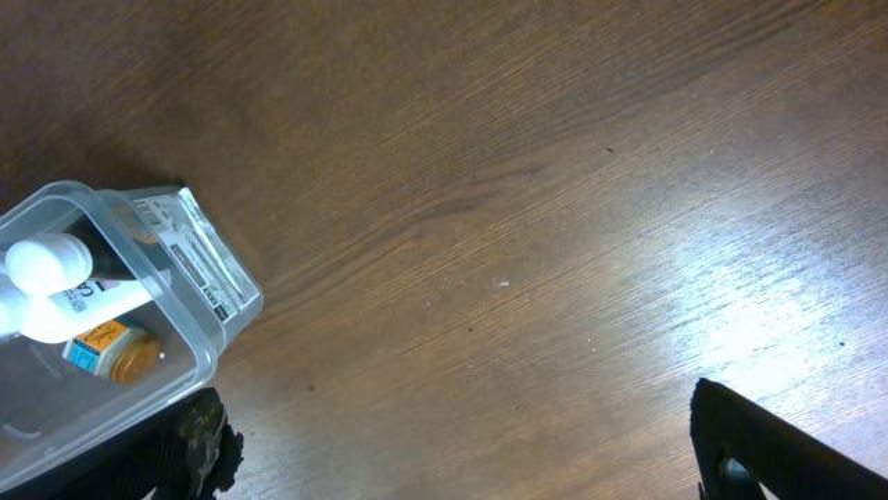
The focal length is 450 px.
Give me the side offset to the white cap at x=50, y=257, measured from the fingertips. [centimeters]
Left 20 cm
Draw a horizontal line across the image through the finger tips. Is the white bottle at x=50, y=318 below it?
No
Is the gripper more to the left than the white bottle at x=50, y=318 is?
No
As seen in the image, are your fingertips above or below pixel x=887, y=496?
Above
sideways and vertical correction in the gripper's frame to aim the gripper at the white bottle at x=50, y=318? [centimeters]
Left 22 cm, then down 7 cm
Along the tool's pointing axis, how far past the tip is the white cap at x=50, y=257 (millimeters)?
Approx. 127 mm
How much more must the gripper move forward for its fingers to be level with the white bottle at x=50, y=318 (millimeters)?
Approx. 137 mm
